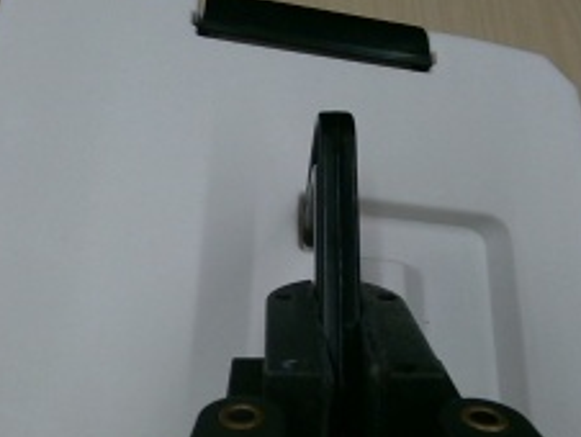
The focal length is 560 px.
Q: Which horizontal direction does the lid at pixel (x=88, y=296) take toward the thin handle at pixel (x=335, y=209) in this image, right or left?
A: Right
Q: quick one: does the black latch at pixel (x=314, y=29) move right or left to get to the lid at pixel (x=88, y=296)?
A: Left
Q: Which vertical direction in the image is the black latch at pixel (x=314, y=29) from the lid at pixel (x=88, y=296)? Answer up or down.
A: Up
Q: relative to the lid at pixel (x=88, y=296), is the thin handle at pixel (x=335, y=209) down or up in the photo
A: Up
